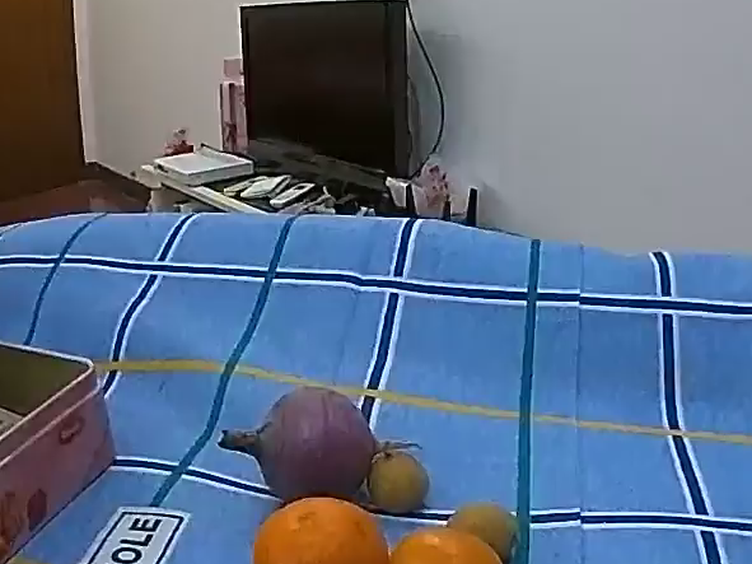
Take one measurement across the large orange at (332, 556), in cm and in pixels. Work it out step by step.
Actual size ≈ 4.6 cm
Opposite edges: (253, 555), (388, 558)
Size in the image = √((388 - 253)² + (558 - 555)²) = 135 px
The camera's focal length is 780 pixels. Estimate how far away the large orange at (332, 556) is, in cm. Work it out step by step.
Depth = focal length · actual size / size in the image = 780 · 4.6 / 135 = 26.6 cm
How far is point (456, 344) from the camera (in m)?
0.420
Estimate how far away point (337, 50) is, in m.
1.908
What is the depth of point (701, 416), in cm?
38.7
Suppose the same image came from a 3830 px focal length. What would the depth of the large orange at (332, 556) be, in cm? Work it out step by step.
Depth = focal length · actual size / size in the image = 3830 · 4.6 / 135 = 130.5 cm
